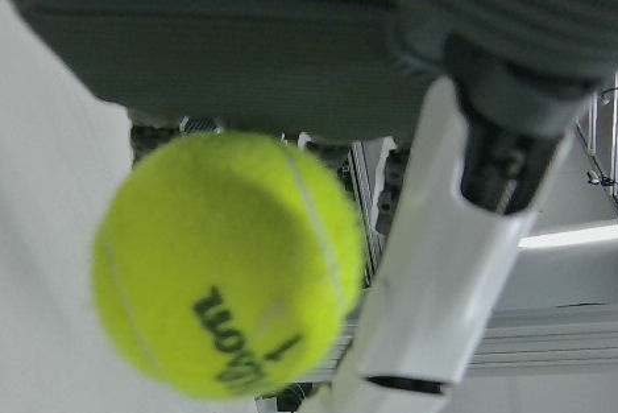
> width of the ball at <229, 239>? Give it in mm. Roughly is fine. Answer in a sentence.
The real width of the ball at <229, 239> is roughly 54 mm.
> Let me know the depth of the ball at <229, 239>. Give it in mm. Roughly is fine. Answer in a sentence.
The distance from the camera to the ball at <229, 239> is 112 mm.
